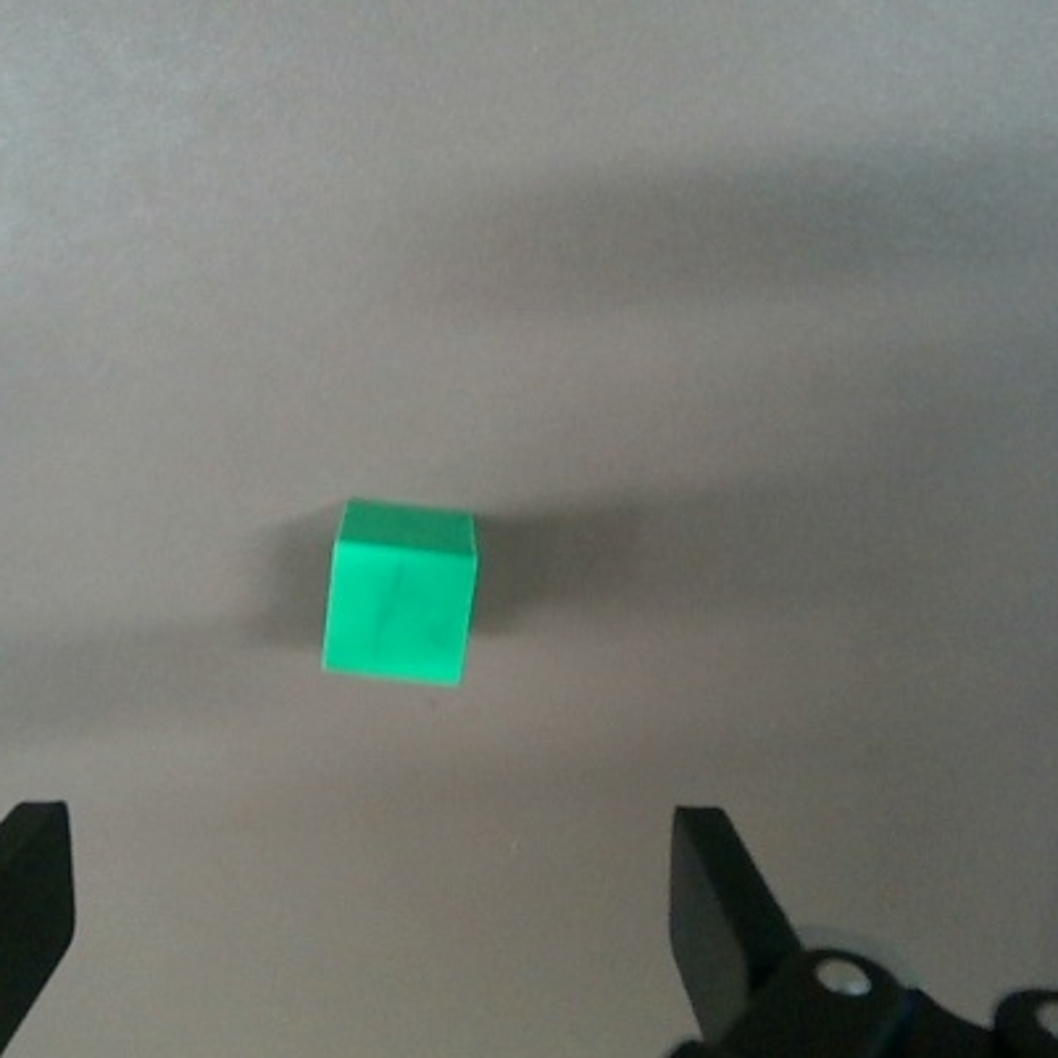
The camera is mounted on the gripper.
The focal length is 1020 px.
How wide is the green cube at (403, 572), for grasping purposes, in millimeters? Best guess: 34 mm.
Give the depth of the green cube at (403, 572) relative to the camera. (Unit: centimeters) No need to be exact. Looks like 24 cm.
